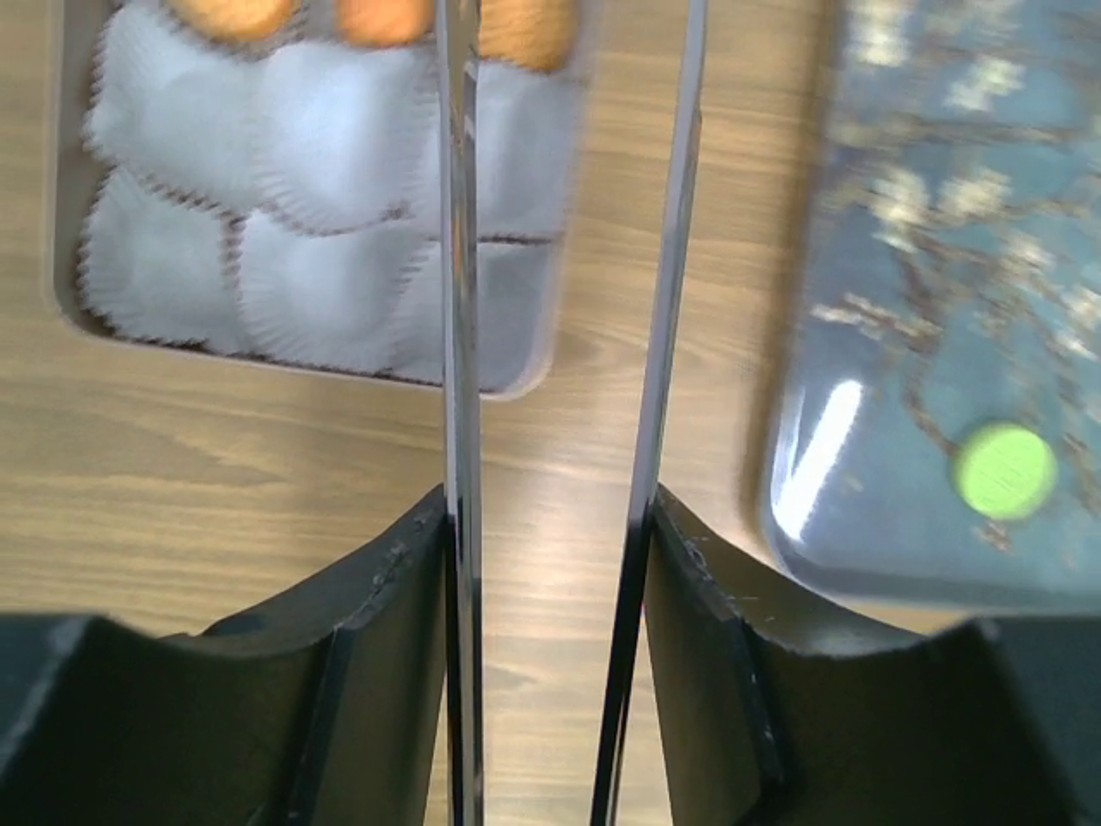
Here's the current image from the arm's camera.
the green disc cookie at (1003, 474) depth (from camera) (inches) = 12.5
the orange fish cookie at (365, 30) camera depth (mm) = 259
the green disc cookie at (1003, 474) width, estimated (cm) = 4.5
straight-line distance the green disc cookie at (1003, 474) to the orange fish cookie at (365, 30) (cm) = 34.3
